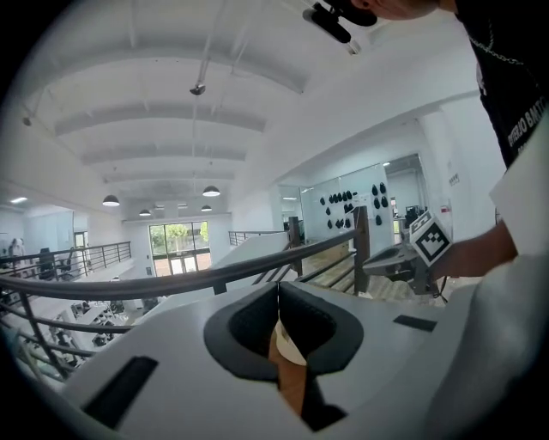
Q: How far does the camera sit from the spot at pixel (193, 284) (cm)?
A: 46.8 centimeters.
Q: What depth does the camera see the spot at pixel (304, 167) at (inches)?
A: 87.4 inches.
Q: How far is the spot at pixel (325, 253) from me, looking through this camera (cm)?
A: 341.3 centimeters.
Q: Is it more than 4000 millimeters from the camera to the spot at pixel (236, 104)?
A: No.
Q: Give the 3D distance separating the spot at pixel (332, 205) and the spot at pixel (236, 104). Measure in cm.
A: 354.3 centimeters.
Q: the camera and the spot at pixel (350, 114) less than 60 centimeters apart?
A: No.
